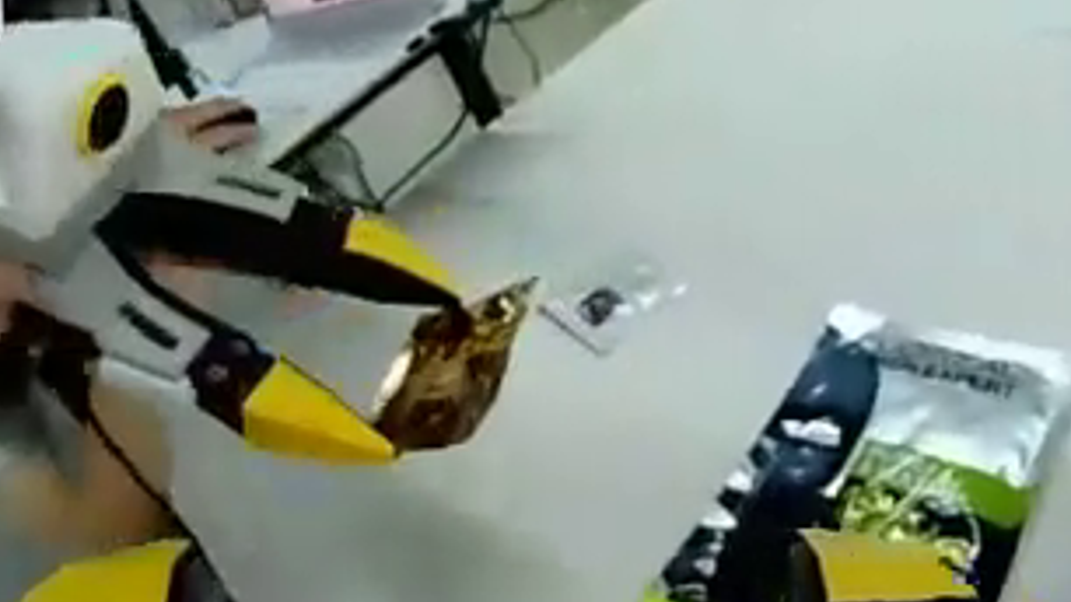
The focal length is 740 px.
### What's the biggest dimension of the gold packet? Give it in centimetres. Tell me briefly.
Somewhere around 5.4 cm.

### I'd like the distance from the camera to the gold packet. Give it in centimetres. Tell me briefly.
Roughly 23.2 cm from the viewpoint.

